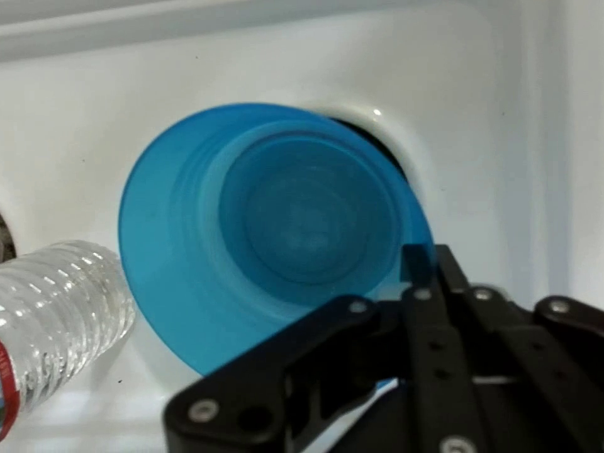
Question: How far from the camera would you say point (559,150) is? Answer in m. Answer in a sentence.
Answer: In this image, the depth of point (559,150) is roughly 0.207 meters.

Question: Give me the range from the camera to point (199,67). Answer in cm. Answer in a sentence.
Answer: Point (199,67) appears at a camera distance of 24.3 centimeters.

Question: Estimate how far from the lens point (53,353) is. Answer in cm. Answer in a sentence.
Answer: The estimated depth of point (53,353) from the camera is 20.4 centimeters.

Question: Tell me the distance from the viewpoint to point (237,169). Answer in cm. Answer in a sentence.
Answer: The camera sees point (237,169) at a depth of 18.5 centimeters.

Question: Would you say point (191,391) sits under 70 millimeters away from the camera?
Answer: No

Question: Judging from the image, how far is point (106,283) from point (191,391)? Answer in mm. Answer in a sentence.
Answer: From point (106,283) to point (191,391) it is 180 millimeters.

